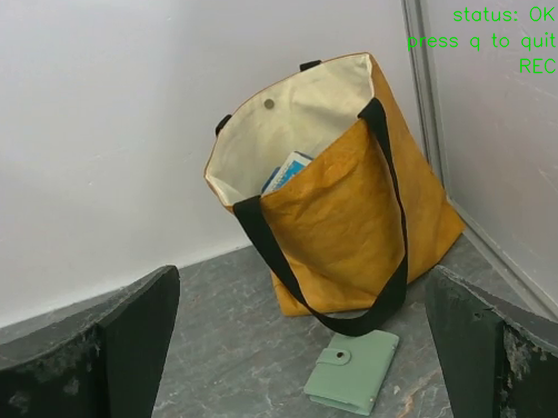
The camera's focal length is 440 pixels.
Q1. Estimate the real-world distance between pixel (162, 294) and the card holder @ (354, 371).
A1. 0.399 metres

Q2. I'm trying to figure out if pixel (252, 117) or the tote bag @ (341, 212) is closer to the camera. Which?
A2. The tote bag @ (341, 212)

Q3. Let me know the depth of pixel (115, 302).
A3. 0.111 metres

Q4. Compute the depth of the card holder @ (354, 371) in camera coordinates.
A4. 0.481 metres

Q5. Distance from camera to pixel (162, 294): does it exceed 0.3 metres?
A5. No

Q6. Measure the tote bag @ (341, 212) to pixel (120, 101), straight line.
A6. 0.430 metres

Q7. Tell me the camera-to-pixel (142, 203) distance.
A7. 0.782 metres

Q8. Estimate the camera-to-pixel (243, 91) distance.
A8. 0.714 metres

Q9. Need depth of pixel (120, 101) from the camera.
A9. 0.704 metres

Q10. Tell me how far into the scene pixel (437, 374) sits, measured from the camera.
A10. 0.460 metres

